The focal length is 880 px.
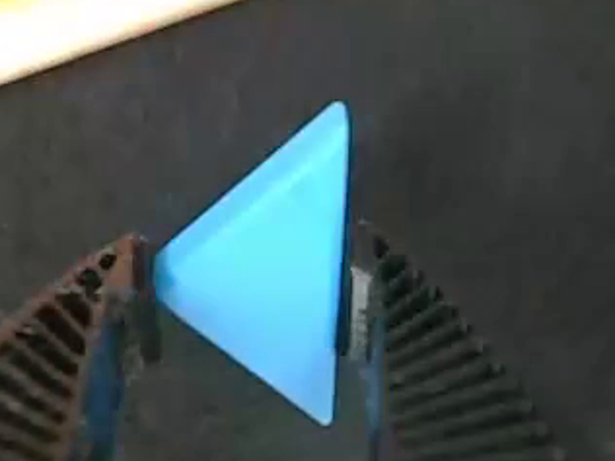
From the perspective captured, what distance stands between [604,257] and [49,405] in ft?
0.425

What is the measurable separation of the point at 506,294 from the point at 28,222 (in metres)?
0.100

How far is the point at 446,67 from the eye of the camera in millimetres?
165

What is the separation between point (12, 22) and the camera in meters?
0.149

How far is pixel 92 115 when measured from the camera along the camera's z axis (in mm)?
162

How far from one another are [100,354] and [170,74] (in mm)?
68

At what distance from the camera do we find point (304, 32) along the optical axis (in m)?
0.159

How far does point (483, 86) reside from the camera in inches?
6.61

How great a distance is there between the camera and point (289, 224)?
4.96 inches

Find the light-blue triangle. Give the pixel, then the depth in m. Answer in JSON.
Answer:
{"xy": [269, 259], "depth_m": 0.128}

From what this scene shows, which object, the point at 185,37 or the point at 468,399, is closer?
the point at 468,399

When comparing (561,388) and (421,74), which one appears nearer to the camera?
(421,74)

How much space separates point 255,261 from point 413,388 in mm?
35

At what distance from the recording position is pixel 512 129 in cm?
17.3

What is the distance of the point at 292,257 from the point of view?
0.128 meters

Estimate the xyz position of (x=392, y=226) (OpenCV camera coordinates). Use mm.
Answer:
(17, -1, 181)

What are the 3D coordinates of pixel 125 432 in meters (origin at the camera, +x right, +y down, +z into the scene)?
(-0.041, 0.045, 0.201)
